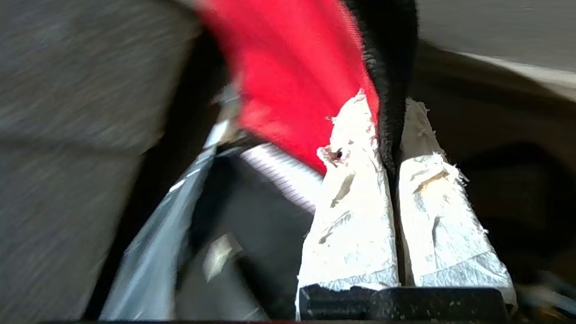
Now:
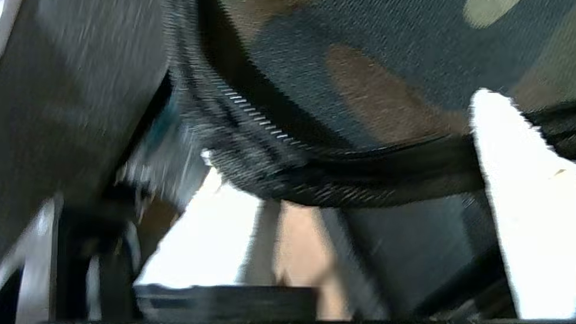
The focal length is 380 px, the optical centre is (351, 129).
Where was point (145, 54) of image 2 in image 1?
[59, 288]
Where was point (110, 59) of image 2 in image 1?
[17, 307]
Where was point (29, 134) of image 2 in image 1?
out of view
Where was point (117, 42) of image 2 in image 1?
[24, 287]
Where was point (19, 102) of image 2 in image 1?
out of view
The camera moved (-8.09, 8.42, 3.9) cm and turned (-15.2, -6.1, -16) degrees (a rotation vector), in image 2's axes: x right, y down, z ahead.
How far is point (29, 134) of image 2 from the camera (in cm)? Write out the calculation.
In image 1: out of view, so can't triangulate
Depth ≈ 63.1 cm
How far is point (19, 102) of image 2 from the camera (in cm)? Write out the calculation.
In image 1: out of view, so can't triangulate
Depth ≈ 59.5 cm
